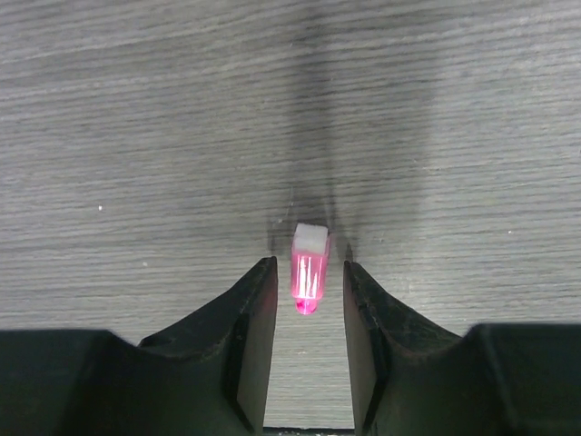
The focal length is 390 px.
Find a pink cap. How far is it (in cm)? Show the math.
Pixel: (310, 245)
Edges: (291, 267), (325, 271)
Apparent span = sqrt((325 - 291)^2 + (271 - 267)^2) = 34 px
Real span ≈ 1.2 cm
Depth = focal length * real span / apparent span = 390 * 1.2 / 34 = 13.8 cm
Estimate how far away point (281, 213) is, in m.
0.140
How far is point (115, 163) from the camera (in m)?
0.133
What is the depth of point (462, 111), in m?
0.111
